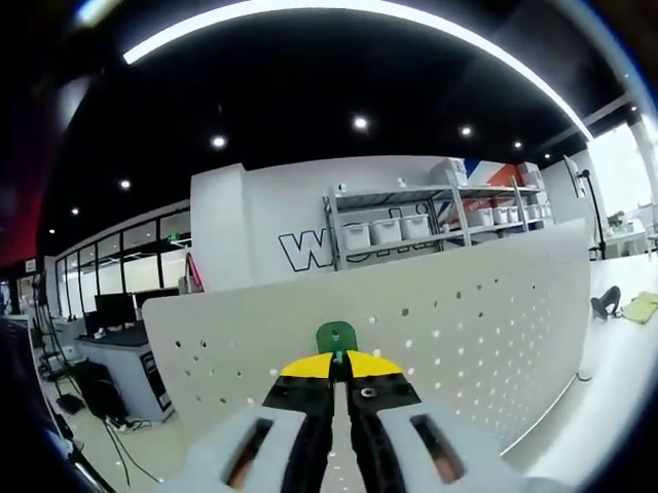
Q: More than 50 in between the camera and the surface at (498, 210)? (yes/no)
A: yes
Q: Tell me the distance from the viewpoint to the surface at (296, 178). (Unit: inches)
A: about 105.4 in
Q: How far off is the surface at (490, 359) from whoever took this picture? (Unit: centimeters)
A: about 15.7 cm
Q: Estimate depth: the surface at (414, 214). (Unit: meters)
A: about 2.814 m
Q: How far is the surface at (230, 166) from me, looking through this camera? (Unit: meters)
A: about 2.302 m
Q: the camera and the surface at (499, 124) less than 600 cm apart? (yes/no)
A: yes
